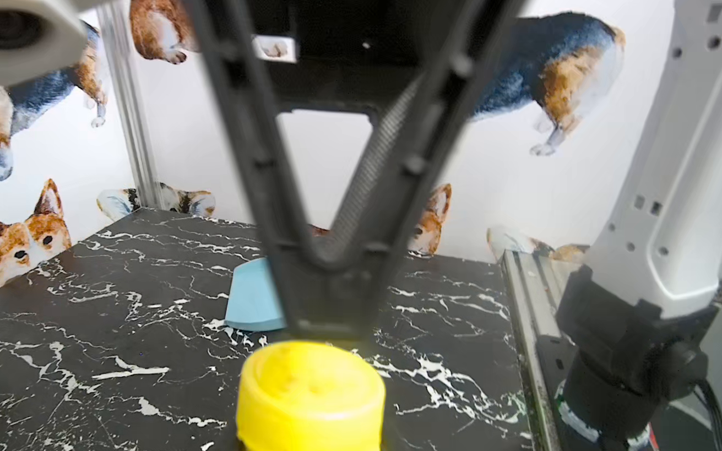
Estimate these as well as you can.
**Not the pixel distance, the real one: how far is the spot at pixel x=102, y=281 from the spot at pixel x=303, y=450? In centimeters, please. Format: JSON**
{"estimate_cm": 57.0}

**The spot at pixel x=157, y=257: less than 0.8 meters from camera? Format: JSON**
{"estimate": true}

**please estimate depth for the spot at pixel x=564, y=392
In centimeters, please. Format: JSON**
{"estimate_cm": 36.5}

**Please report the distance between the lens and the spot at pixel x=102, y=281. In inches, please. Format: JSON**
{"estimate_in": 19.6}

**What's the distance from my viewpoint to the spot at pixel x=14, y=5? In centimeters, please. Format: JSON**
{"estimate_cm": 7.5}

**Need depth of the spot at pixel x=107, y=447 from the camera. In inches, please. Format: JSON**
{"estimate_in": 11.8}

